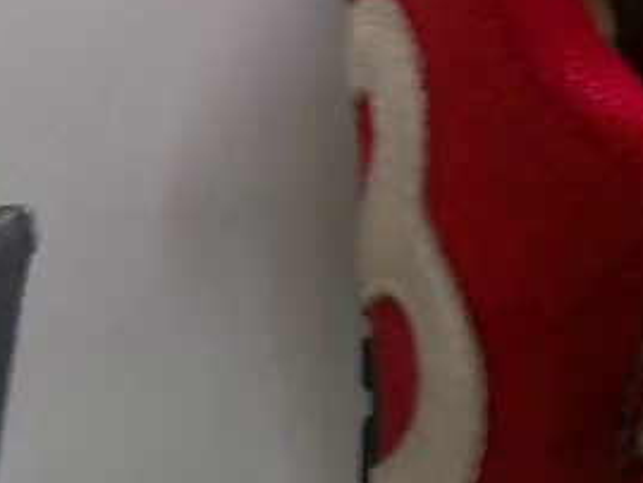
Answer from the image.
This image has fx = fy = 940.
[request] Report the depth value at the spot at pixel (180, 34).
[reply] 117 millimeters
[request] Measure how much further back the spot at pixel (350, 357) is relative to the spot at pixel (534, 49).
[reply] 48 millimeters
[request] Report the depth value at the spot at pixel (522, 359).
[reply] 84 millimeters
